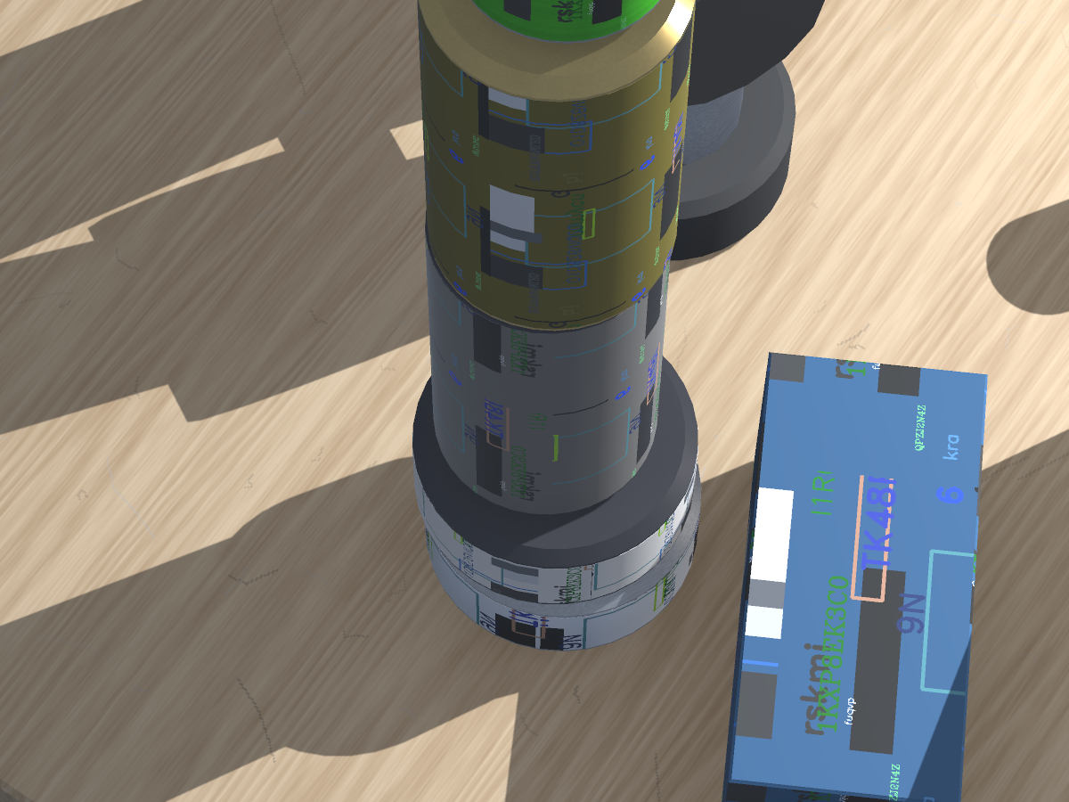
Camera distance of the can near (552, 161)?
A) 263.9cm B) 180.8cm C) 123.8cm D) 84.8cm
D) 84.8cm
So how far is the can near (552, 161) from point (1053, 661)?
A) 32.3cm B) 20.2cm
A) 32.3cm
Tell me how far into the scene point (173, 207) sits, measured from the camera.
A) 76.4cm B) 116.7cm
B) 116.7cm
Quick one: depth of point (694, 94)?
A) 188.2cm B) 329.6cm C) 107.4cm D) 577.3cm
C) 107.4cm
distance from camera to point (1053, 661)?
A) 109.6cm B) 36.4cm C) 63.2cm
A) 109.6cm
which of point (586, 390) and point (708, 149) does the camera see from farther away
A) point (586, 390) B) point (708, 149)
B) point (708, 149)
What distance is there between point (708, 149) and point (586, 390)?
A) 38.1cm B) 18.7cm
B) 18.7cm
